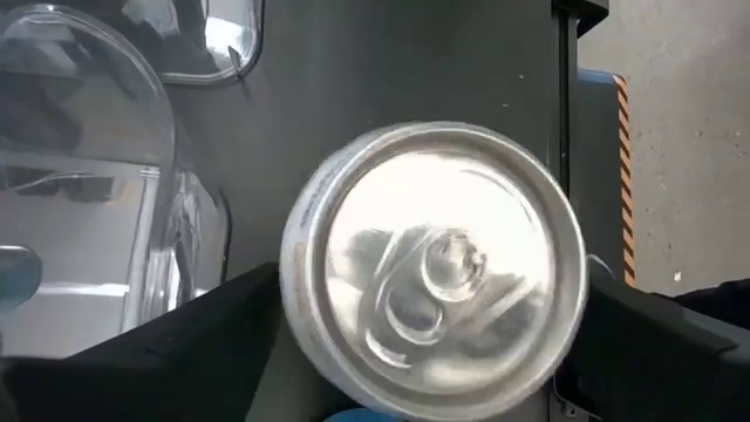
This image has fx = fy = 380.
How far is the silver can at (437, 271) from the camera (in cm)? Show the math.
True size ~ 6.5 cm
Edge pixels: (281, 271), (585, 271)
Apparent size = 585 - 281 = 304 px
Depth = focal length * true size / apparent size = 380 * 6.5 / 304 = 8.1 cm
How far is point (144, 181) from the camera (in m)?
0.18
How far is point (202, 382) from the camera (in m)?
0.07
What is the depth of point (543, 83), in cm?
22.1
